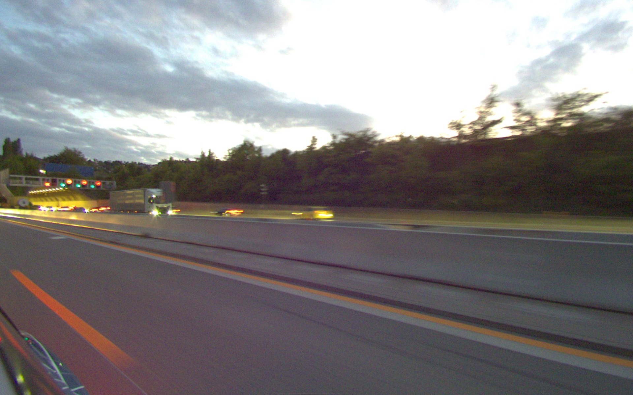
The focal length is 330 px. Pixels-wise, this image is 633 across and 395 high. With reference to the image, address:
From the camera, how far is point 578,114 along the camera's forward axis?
31.9m

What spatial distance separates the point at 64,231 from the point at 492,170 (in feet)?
114

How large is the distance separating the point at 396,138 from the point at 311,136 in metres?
17.8

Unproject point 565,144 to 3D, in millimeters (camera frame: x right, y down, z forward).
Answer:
(22989, -4523, 29755)

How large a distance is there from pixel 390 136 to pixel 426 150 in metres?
5.91

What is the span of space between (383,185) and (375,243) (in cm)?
3503

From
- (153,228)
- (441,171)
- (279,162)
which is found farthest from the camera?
(279,162)

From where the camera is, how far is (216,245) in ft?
31.7

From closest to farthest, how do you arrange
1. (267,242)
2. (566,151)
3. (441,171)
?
(267,242) < (566,151) < (441,171)

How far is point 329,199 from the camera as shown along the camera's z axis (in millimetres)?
44380

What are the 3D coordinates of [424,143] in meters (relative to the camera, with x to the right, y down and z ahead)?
(14.65, -6.76, 42.87)

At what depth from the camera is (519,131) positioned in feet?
128

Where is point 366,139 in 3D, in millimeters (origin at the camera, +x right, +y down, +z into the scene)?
(8920, -8955, 53413)

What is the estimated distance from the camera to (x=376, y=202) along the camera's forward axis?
3950 cm

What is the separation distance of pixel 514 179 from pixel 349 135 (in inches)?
996

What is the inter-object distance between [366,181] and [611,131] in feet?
82.3

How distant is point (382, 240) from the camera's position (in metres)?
6.35

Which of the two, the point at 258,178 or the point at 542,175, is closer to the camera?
the point at 542,175

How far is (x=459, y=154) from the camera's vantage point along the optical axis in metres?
42.6

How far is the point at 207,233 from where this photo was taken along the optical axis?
34.1 ft

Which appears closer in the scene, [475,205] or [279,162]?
[475,205]

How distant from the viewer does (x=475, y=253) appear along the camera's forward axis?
5201 millimetres

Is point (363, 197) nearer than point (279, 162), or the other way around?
point (363, 197)
